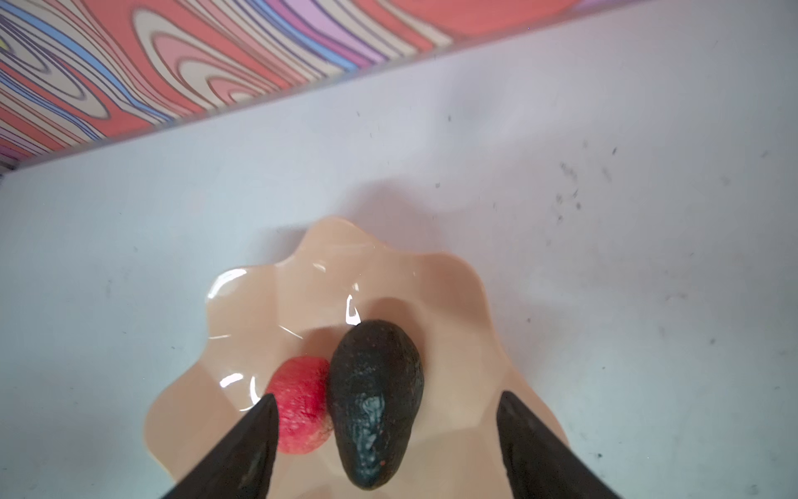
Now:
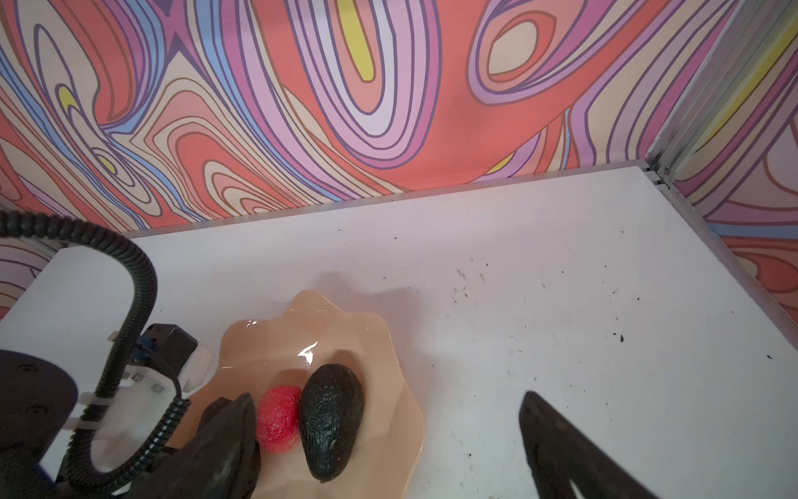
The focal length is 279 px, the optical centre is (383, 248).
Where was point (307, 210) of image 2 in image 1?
[306, 88]
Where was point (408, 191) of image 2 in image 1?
[459, 38]
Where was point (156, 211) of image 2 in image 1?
[99, 110]
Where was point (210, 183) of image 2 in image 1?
[155, 56]
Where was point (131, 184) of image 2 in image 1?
[43, 68]
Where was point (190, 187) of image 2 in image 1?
[130, 67]
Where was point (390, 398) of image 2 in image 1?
[477, 384]
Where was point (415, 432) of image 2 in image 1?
hidden
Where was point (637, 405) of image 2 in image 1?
out of view
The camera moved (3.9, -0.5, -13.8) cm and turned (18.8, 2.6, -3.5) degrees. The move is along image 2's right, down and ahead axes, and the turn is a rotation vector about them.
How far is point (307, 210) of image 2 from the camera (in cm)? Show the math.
In image 1: (306, 88)
Lens distortion: small, but non-square pixels can throw off triangulation
Estimated depth ~ 53.6 cm
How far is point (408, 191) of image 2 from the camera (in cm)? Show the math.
In image 1: (459, 38)
Lens distortion: small, but non-square pixels can throw off triangulation
Estimated depth ~ 52.7 cm
